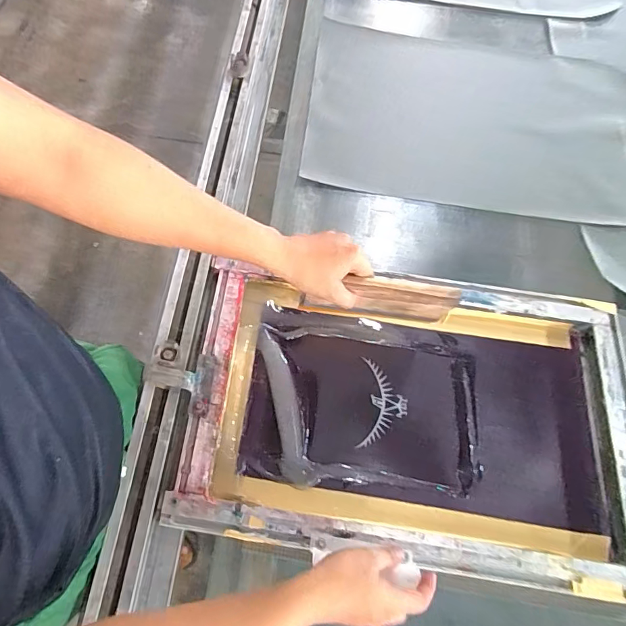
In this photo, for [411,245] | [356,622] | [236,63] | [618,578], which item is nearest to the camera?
[356,622]

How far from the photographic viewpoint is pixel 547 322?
0.713 metres

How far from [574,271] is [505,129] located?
0.978ft

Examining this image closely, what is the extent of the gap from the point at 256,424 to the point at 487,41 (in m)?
0.917

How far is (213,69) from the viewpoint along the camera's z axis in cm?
192.6

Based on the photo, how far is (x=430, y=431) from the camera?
2.056 ft

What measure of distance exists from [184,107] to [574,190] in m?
1.618

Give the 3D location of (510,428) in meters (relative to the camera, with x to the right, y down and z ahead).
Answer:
(0.257, 0.157, 0.638)

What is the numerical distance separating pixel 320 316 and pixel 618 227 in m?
0.509

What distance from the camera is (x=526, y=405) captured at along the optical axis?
25.67 inches

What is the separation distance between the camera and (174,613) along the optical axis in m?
0.344

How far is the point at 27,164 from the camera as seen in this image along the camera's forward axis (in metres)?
0.320

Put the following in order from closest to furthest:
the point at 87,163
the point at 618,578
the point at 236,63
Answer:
the point at 87,163 < the point at 618,578 < the point at 236,63

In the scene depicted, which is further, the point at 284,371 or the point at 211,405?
the point at 284,371

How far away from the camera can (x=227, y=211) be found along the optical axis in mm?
466

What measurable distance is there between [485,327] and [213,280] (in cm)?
40.8

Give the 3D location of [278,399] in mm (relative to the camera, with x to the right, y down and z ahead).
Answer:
(-49, 120, 618)

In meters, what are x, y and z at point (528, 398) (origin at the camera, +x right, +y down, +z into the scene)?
(0.286, 0.118, 0.656)

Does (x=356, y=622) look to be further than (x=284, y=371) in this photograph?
No

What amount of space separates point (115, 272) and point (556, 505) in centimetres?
137.7

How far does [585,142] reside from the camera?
88.5 centimetres

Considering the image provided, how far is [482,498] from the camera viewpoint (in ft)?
1.959
